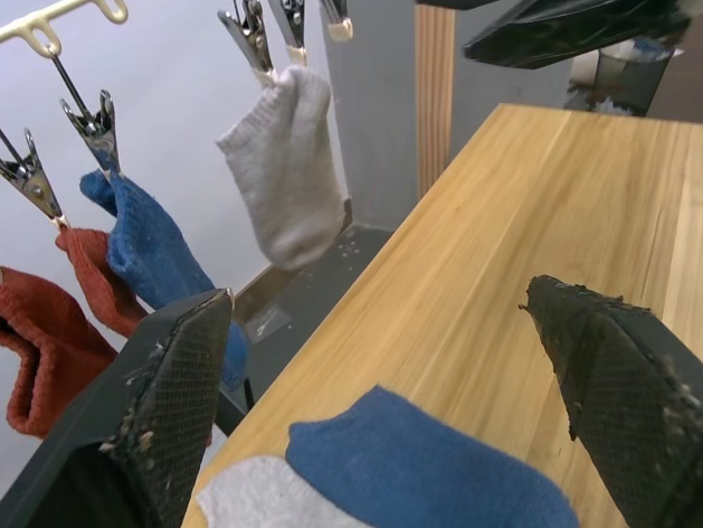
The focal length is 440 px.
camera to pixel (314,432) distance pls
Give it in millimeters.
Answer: I'd say 297mm.
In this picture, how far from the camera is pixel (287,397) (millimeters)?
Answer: 322mm, roughly.
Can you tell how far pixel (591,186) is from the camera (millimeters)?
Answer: Roughly 439mm.
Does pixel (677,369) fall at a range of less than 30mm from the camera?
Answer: No
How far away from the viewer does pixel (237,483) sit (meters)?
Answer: Looks like 0.278m.
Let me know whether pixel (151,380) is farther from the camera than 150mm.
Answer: No
